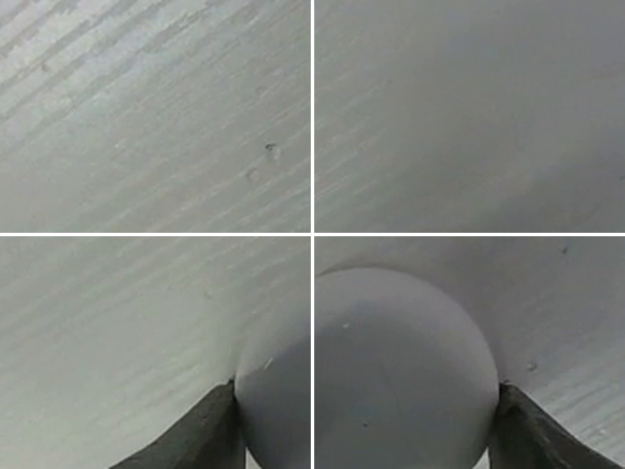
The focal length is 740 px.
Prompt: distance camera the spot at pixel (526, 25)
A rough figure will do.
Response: 13 centimeters

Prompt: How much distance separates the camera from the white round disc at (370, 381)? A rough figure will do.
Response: 13 centimeters

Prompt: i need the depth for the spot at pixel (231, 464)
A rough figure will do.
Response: 12 centimeters

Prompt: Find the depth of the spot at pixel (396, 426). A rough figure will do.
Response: 13 centimeters

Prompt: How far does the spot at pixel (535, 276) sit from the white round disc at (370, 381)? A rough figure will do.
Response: 4 centimeters

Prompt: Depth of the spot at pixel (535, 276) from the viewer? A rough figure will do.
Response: 14 centimeters

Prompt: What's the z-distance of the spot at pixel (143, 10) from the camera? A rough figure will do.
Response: 13 centimeters

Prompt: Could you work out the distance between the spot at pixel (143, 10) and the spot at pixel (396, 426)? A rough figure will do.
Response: 8 centimeters

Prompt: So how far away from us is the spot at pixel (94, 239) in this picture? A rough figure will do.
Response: 14 centimeters

